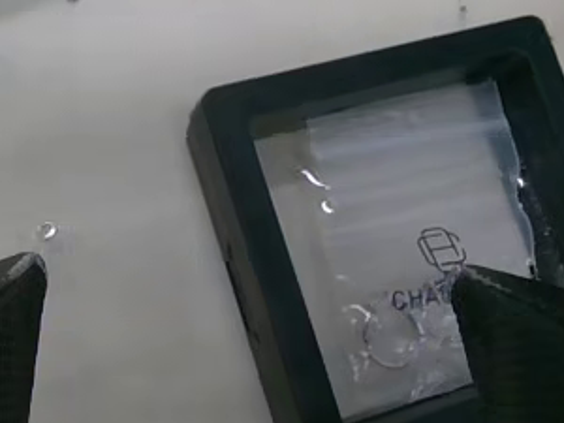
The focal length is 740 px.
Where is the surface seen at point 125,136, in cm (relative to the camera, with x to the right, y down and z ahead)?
(-2.9, -1.4, 13.4)

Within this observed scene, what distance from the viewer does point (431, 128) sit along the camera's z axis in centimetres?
14.5

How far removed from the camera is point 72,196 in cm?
12.9

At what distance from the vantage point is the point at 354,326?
132 mm

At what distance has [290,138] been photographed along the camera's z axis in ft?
0.446

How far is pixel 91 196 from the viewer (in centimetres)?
13.0

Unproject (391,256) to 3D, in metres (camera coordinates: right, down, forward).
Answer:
(0.019, 0.008, 0.137)

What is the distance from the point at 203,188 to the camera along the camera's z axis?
13.7 centimetres

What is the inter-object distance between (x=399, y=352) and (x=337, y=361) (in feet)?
0.038

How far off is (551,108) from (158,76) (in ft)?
0.243

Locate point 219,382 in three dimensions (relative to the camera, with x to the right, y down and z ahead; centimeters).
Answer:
(-1.2, 3.1, 13.2)

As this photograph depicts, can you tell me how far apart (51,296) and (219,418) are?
37 mm

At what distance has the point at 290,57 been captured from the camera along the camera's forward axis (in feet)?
0.483

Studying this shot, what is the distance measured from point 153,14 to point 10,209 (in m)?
0.046

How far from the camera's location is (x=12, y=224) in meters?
0.124

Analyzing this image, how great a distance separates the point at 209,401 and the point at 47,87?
6.4 centimetres

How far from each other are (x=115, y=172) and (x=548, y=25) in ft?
0.331

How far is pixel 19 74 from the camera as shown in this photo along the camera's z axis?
0.130m
